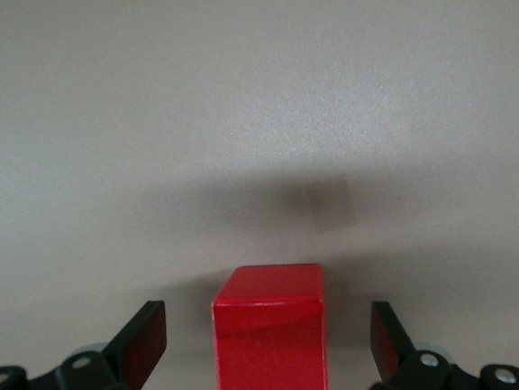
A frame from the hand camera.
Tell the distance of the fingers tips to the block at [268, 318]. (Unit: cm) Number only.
1.3
